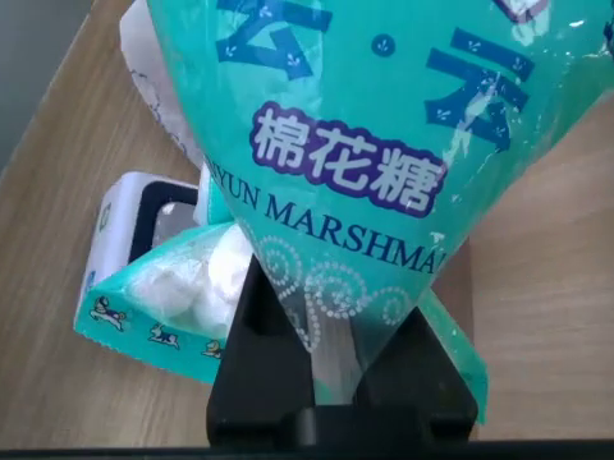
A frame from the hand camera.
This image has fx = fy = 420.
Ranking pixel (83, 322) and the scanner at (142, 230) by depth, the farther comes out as the scanner at (142, 230).
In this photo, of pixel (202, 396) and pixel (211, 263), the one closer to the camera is pixel (211, 263).
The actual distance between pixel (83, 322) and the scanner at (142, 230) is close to 12.0 cm.
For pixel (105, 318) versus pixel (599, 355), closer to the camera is pixel (105, 318).
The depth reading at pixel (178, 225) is 24.7 cm.
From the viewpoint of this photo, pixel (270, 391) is 6.8 cm away.
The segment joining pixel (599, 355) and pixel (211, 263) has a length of 40.0 cm.
